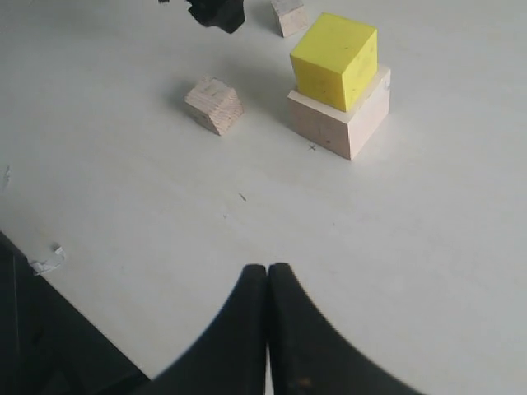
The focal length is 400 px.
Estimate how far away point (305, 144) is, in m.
0.51
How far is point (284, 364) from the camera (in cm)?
7.1
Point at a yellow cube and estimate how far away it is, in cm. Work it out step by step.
Position in the image: (333, 59)
Edges: (318, 101), (350, 21)
Size in pixels = √((350 - 318)² + (101 - 21)²) = 86 px
Physical size ≈ 8.2 cm
Depth = focal length · physical size / size in pixels = 400 · 8.2 / 86 = 38.1 cm
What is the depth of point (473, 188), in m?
0.43
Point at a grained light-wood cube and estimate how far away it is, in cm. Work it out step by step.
Position in the image: (341, 132)
Edges: (296, 132), (388, 106)
Size in pixels = √((388 - 296)² + (132 - 106)²) = 96 px
Physical size ≈ 11.2 cm
Depth = focal length · physical size / size in pixels = 400 · 11.2 / 96 = 46.7 cm
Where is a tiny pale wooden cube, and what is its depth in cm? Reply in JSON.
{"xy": [290, 11], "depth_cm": 56.6}
